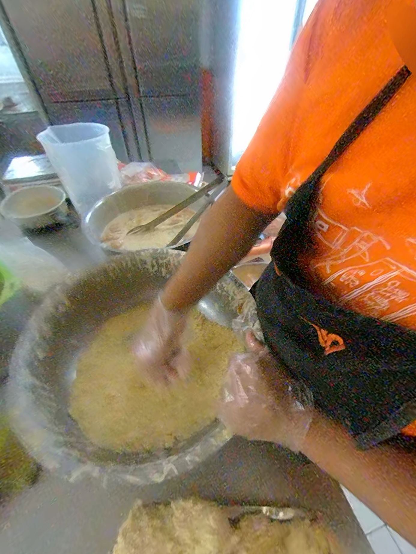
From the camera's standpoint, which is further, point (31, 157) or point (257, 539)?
point (31, 157)

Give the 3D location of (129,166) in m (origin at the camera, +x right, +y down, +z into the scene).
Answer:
(-0.315, -0.444, 0.946)

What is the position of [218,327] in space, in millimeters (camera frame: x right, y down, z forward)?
(22, 110, 509)

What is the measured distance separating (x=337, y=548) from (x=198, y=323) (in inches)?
14.63

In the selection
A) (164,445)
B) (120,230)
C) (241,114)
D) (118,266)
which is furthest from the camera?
(241,114)

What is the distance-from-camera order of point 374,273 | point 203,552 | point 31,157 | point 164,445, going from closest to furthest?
point 374,273 < point 203,552 < point 164,445 < point 31,157

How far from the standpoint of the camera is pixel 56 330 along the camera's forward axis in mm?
413

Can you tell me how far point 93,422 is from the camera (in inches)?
14.73

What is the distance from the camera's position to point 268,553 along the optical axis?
0.271m

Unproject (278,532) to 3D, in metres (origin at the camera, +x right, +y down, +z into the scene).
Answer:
(0.086, 0.313, 0.287)

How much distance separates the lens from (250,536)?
27.7 centimetres

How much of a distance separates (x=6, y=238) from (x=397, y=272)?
1.072 metres

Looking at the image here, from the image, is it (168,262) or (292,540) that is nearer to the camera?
(292,540)

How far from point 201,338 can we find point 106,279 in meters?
0.232

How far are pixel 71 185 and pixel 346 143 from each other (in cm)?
86.8

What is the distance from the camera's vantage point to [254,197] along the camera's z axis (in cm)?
36.9

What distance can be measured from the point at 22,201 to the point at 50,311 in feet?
1.905

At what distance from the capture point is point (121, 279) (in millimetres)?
494

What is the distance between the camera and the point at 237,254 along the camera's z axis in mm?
399

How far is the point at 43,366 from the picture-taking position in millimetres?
372

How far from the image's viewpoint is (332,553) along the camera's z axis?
0.882 ft

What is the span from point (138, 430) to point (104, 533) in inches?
7.75

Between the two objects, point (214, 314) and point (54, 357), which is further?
point (214, 314)
